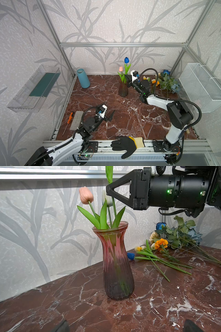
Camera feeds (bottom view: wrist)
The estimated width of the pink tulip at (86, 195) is 3.3 centimetres.
